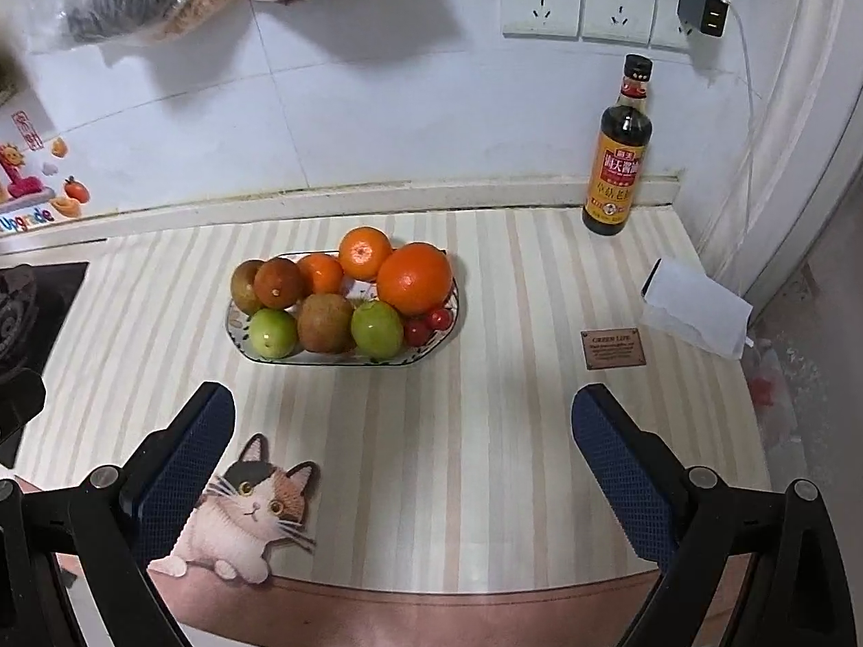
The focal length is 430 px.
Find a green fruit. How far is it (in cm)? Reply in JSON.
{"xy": [375, 322], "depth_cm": 41.3}
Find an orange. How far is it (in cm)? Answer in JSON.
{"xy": [413, 279], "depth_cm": 43.0}
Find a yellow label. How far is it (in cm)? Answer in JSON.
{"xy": [616, 170], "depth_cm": 44.6}
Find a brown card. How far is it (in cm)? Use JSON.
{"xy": [608, 350], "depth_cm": 42.7}
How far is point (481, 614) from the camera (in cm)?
27.7
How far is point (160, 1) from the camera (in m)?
0.292
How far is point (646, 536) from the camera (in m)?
0.064
